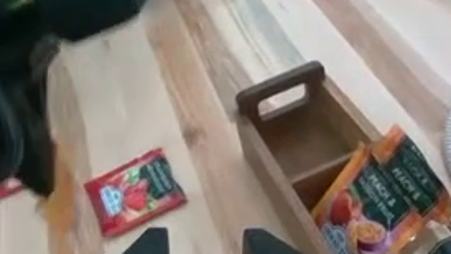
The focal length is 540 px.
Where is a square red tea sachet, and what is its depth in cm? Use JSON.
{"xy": [137, 192], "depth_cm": 44.6}
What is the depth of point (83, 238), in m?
0.433
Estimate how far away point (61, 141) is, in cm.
52.1
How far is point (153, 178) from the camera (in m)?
0.451
